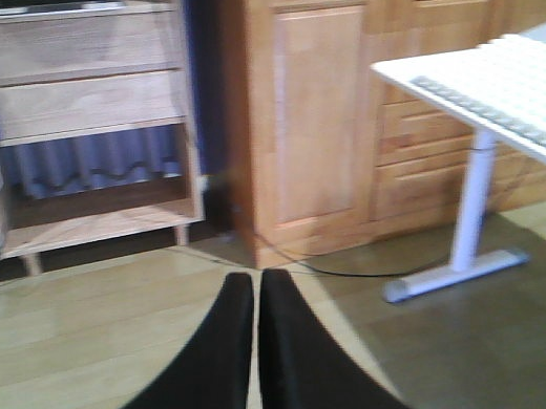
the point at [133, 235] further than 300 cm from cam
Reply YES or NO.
NO.
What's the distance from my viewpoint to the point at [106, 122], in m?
Around 1.384 m.
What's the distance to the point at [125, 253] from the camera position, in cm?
Around 168.1 cm.
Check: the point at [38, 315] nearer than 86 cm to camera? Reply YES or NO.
NO.
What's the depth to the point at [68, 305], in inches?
Around 58.1 in.
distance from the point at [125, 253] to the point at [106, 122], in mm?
Around 484 mm.
